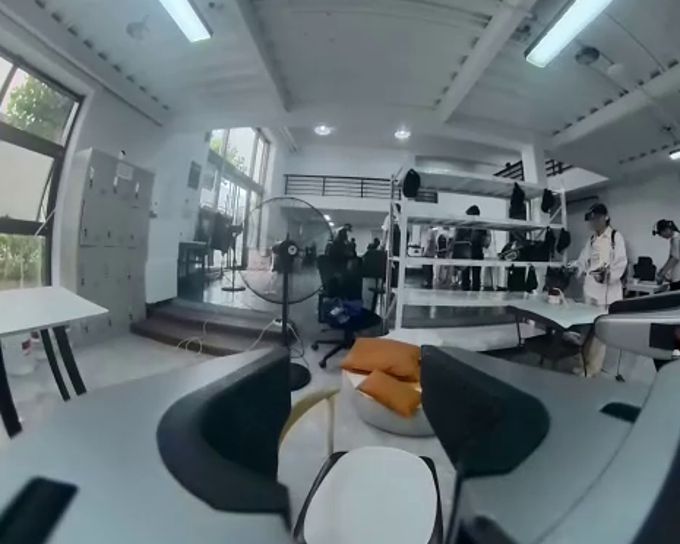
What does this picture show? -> It shows a wide-angle view of a bright, high-ceilinged workspace with lockers, a standing fan, open shelving, tables, chairs and several people, with dark gripper jaws in the foreground.
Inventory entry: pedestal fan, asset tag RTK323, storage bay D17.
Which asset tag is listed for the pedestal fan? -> The pedestal fan's asset tag is RTK323.
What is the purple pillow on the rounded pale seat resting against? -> There is no purple pillow there; the pillows on the rounded pale seat are orange.
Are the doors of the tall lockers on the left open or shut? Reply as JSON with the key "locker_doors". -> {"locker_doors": "shut"}
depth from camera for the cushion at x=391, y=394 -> The cushion at x=391, y=394 sits about 1.24 m away.
